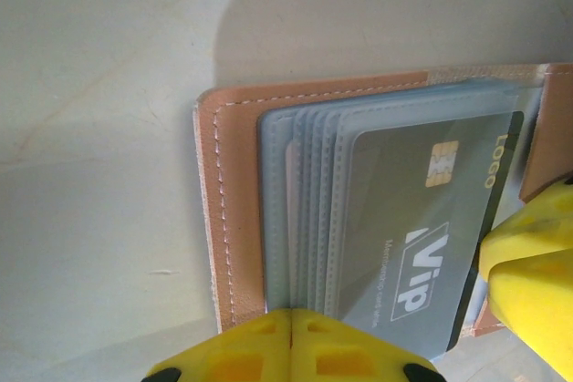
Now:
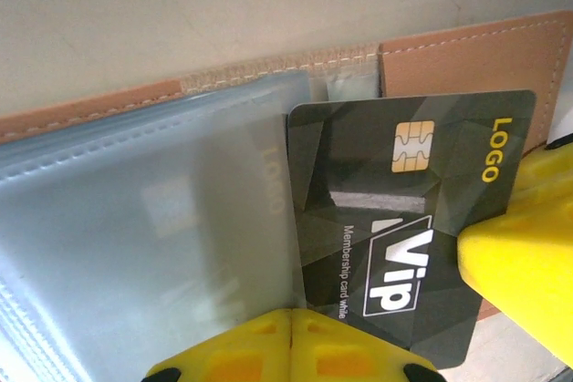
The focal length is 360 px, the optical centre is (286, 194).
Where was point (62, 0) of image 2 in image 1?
[379, 1]
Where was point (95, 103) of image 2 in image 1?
[372, 80]
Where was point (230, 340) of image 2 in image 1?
on the gripper
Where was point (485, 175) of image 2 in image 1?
moved
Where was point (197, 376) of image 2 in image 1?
on the gripper
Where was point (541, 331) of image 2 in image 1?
on the gripper
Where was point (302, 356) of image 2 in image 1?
on the gripper
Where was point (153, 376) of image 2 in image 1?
on the gripper
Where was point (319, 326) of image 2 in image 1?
on the gripper
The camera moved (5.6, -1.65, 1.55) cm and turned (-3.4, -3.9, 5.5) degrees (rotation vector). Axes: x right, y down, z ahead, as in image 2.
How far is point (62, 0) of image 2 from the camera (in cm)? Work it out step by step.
Same point in image 1: (379, 1)
Lens distortion: small
Corrected for the turn = (379, 1) rotated by (3.4, 3.9, -5.5) degrees = (388, -41)
Shift in x = 388 - 62 = 326 px
Pixels from centre = 388 - 286 = 102 px
Depth = (focal length · move right - pixels from centre · move ahead) / shift = (360 · 5.6 - 102 · 1.55) / 326 = (2016 - 158.1) / 326 = 1857.9 / 326 = 5.7 cm
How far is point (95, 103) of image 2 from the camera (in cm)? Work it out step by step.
Same point in image 1: (372, 80)
Lens distortion: small
Corrected for the turn = (372, 80) rotated by (3.4, 3.9, -5.5) degrees = (388, 44)
Shift in x = 388 - 95 = 293 px
Pixels from centre = 388 - 286 = 102 px
Depth = (focal length · move right - pixels from centre · move ahead) / shift = (360 · 5.6 - 102 · 1.55) / 293 = (2016 - 158.1) / 293 = 1857.9 / 293 = 6.3 cm
